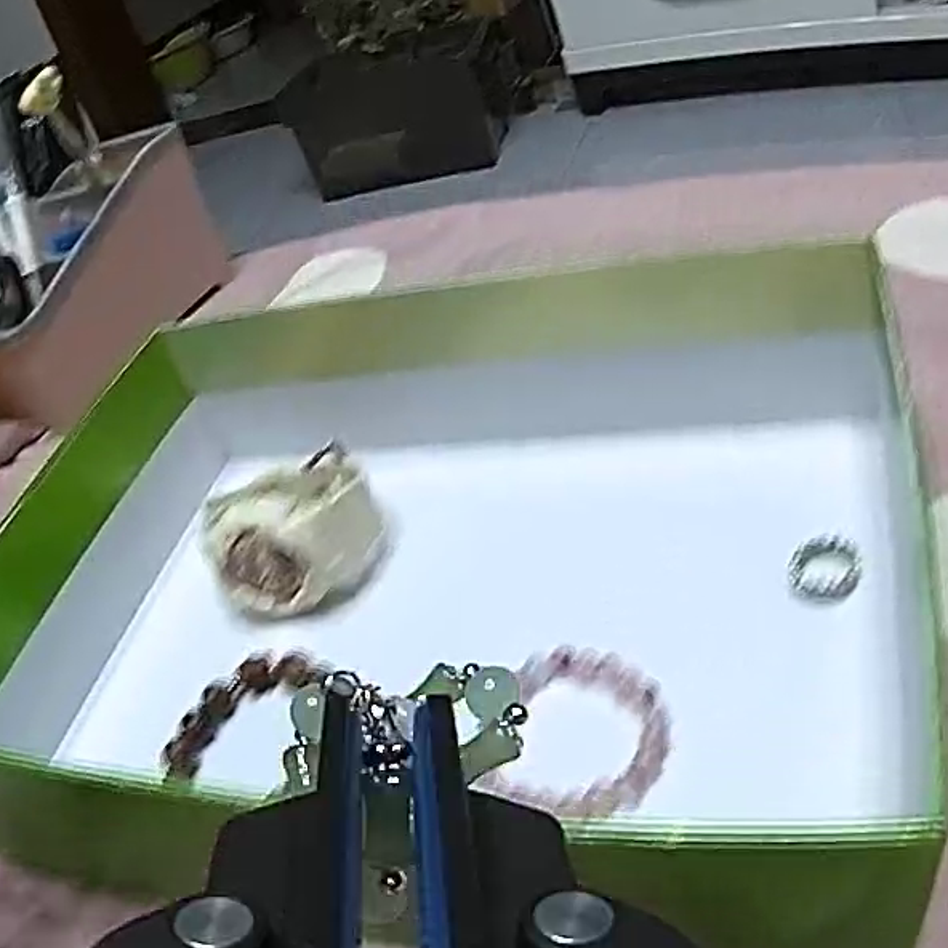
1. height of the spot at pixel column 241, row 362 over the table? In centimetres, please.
4.9
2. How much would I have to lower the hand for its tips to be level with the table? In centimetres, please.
12.4
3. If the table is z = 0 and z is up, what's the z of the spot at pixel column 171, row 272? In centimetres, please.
2.3
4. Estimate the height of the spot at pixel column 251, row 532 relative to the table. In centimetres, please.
3.5
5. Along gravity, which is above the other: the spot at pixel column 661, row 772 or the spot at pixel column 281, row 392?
spot at pixel column 281, row 392
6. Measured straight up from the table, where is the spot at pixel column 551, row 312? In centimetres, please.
5.5
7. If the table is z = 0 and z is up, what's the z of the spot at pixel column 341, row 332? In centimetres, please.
5.7
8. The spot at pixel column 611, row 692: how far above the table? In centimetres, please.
0.0
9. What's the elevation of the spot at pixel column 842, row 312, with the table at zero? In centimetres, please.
4.6
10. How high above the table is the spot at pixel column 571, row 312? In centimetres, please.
5.4
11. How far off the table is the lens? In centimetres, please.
22.9
